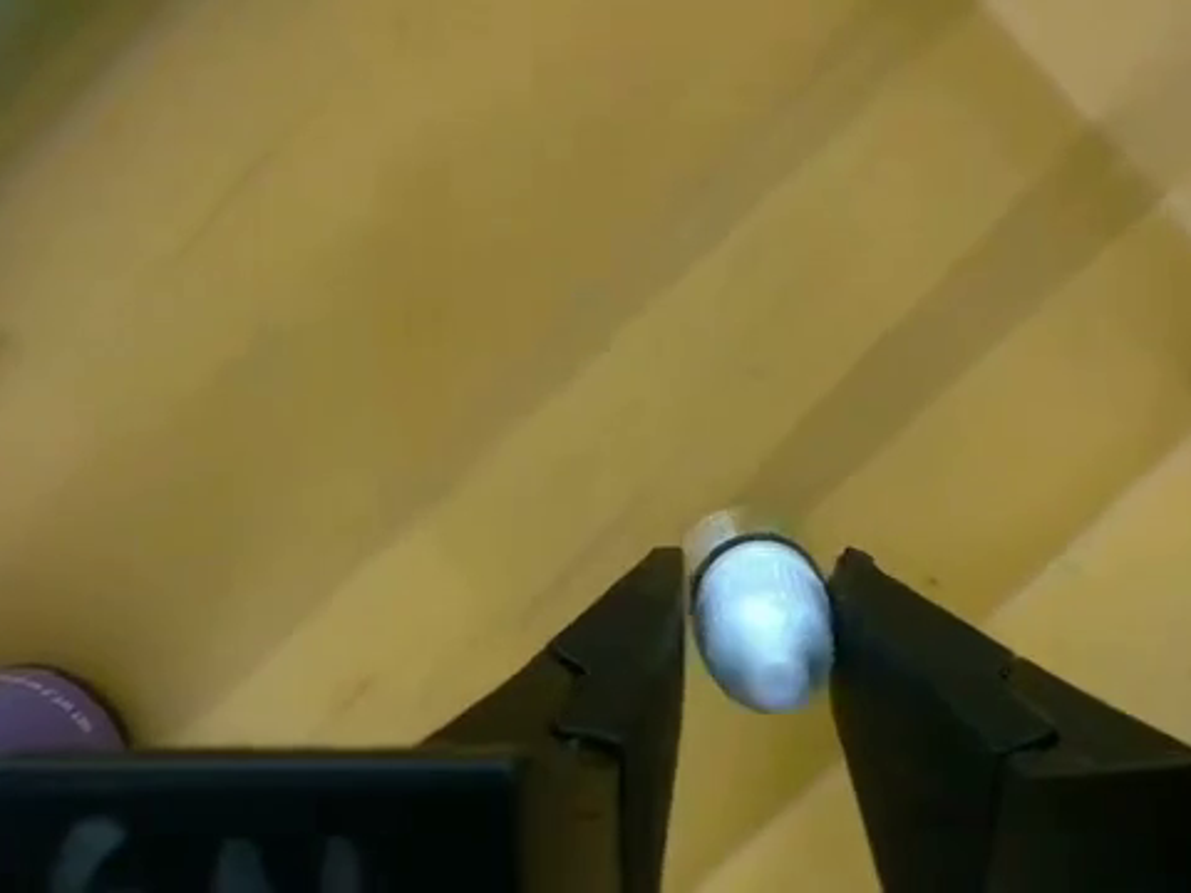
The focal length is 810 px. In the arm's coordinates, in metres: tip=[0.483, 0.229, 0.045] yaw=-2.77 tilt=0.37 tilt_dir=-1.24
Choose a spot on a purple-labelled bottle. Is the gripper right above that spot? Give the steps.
Purple-labelled bottle: pixel (26, 710)
Going straight down, the gripper lands at: (770, 593)
Gap right in the picture ~ -0.114 m
Gap up in the picture ~ -0.019 m
Picture right, in the arm's axes = (cos(yaw), sin(yaw)) = (cos(-2.77), sin(-2.77)) = (-0.932, -0.363)
Picture up, in the arm's axes = (-sin(yaw), cos(yaw)) = (0.363, -0.932)
Move = gap right * picture right + gap up * picture up = -0.114 * (-0.932, -0.363) + (-0.019) * (0.363, -0.932) = (0.099, 0.059) m
New position = tip + move = (0.483, 0.229) + (0.099, 0.059) = (0.582, 0.288) m
Distance to move = sqrt(0.099**2 + 0.059**2) = 0.115 m
Lined up (within 0.02 m)? 0.115 >= 0.02, so no
